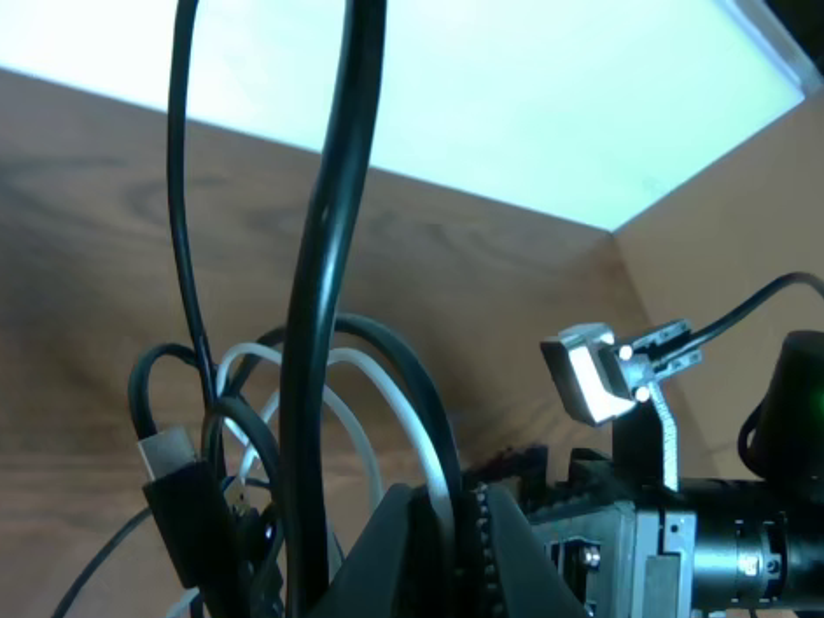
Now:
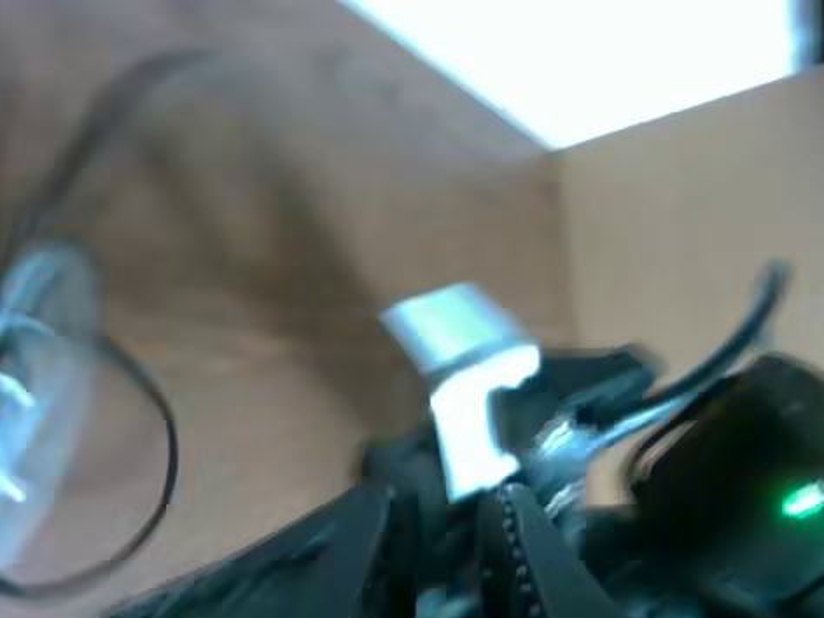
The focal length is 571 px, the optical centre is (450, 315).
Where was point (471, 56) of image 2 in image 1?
[499, 182]
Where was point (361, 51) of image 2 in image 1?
[404, 207]
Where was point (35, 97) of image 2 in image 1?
[176, 311]
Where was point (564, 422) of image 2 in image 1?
moved
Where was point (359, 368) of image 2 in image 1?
[459, 466]
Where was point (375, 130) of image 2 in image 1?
[430, 264]
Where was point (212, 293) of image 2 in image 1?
[320, 424]
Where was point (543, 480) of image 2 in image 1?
moved
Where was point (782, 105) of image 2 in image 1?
[804, 129]
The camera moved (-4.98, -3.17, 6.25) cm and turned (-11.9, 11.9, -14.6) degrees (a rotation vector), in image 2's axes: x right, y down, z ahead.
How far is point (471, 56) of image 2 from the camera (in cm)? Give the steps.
In image 1: (499, 182)
Lens distortion: small
Without the rotation = (499, 182) rotated by (11.9, -11.9, 14.6) degrees = (430, 53)
Shift in x = 430 - 471 = -41 px
Pixels from centre = 430 - 450 = -20 px
Depth = (focal length · move right - pixels from centre · move ahead) / shift = (571 · (-4.98) - (-20) · 6.25) / (-41) = (-2843.58 - (-125)) / (-41) = -2718.58 / (-41) = 66.3 cm
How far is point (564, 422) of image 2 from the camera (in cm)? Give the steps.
In image 1: it moved, so can't triangulate
Depth ≈ 13.1 cm
